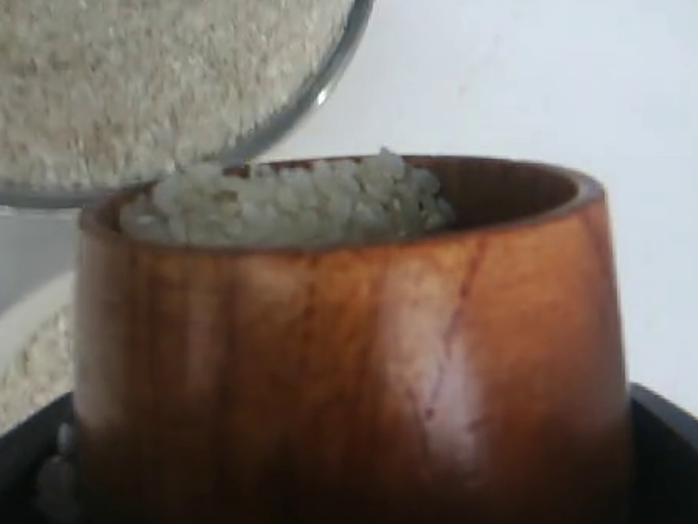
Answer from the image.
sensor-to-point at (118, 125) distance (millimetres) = 253
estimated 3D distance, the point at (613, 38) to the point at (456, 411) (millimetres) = 325
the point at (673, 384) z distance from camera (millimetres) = 346
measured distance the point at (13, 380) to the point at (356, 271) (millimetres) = 185
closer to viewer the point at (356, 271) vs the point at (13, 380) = point at (356, 271)
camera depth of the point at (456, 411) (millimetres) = 72
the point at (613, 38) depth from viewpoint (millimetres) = 355
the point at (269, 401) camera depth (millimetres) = 70
